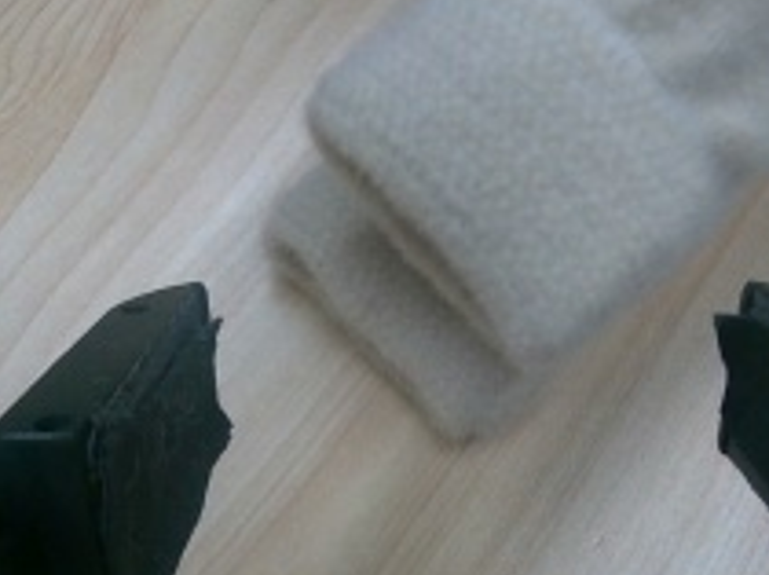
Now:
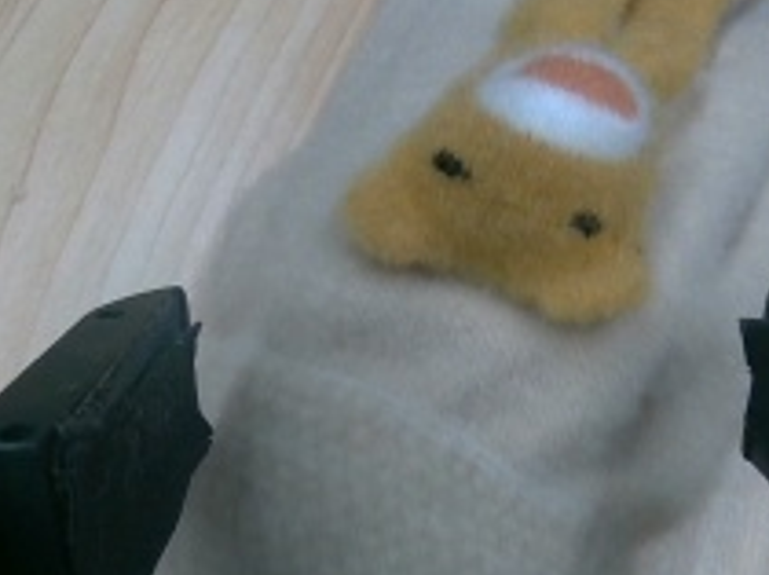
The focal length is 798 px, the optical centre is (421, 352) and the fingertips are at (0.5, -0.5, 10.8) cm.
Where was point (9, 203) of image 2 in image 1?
[265, 1]
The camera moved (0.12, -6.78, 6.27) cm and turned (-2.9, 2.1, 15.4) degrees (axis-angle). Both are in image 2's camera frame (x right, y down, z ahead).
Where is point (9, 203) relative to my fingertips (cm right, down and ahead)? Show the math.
Same point in image 1: (265, 1)
Lens distortion: small
Corrected for the turn = (265, 1) rotated by (2.9, -2.1, -15.4) degrees = (134, 9)
Disparity in y = 9 - 203 = -194 px
Pixels from centre = 9 - 352 = -343 px
Depth = (focal length · move down - pixels from centre · move ahead) / disparity = (798 · (-6.78) - (-343) · 6.27) / (-194) = (-5410.44 - (-2150.61)) / (-194) = -3259.83 / (-194) = 16.8 cm
Right of the camera = (x - centre x) · depth / focal length = (9 - 421) · 16.8 / 798 = -8.7 cm
Down from the camera = (y - centre y) · depth / focal length = (203 - 352) · 16.8 / 798 = -3.1 cm
Offset = (right, down, depth) - fingertips = (-8.7, -3.1, 16.8) - (0.5, -0.5, 10.8) = (-9.2, -2.6, 6.0) cm
Would the fingertips close on that exact spot? no
